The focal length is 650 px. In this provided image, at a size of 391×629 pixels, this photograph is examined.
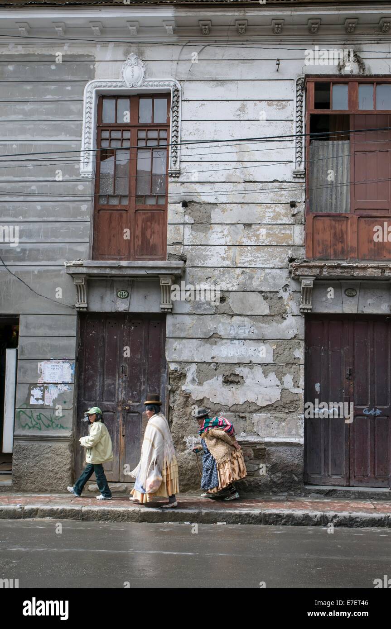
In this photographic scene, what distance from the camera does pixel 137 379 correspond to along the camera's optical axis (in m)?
11.2

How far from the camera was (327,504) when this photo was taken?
9.87 m

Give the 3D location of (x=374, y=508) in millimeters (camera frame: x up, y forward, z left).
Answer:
(-2880, 9547, -2642)

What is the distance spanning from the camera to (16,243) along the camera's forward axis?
37.2 ft

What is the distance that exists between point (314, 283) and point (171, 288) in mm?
2403

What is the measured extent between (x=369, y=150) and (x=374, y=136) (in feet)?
0.82

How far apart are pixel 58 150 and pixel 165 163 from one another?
1895 mm

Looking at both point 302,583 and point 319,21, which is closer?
point 302,583

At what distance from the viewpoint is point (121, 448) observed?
11102 millimetres

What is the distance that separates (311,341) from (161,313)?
2596mm

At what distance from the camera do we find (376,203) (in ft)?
36.1

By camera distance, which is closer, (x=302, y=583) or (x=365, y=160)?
(x=302, y=583)

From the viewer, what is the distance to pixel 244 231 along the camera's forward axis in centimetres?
1105

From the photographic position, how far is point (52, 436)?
430 inches

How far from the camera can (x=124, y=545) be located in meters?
7.43

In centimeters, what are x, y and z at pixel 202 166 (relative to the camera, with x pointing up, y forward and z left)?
(257, 1119, -12)

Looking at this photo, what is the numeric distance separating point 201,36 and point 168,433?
6863 mm

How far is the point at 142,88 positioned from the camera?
11.4 meters

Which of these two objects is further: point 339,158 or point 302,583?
point 339,158

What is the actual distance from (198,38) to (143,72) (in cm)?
112

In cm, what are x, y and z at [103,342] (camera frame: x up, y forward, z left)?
(-50, 1129, 160)
